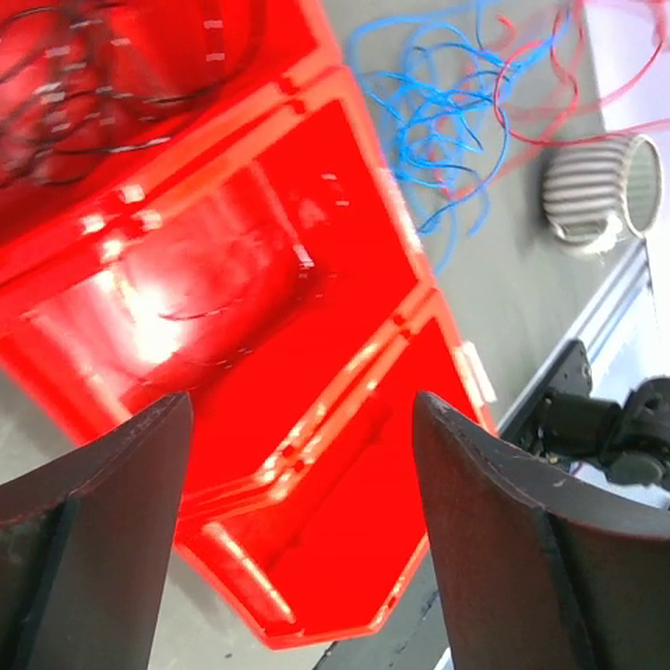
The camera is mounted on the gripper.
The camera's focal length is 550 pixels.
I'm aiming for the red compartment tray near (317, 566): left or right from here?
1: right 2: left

1

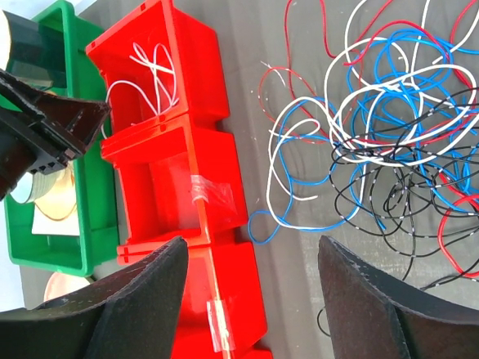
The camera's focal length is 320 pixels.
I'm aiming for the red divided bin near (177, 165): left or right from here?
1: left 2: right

1

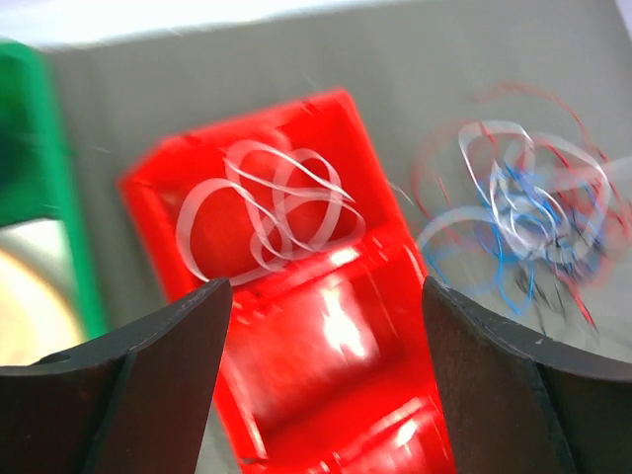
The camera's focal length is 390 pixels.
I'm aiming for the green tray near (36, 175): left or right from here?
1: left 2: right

1

